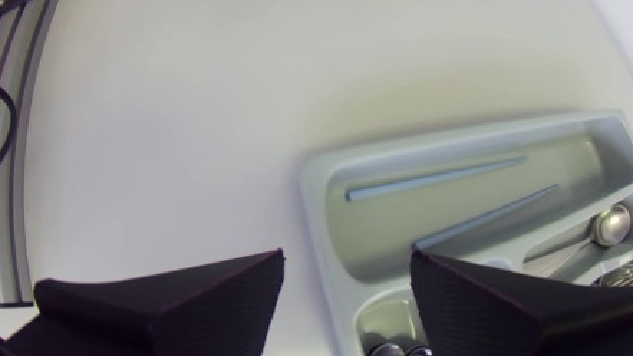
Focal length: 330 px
[request] Depth to the spot at pixel (x=162, y=50), please. [mm] Roughly is fine.
[reply] 235
[request] Tell me which of the drawer tray located at (x=312, y=204) and the long slim knife located at (x=437, y=178) is more distant from the lens.
[reply] long slim knife
[request] depth of the spot at pixel (x=132, y=214)
[mm] Roughly is fine.
[reply] 199
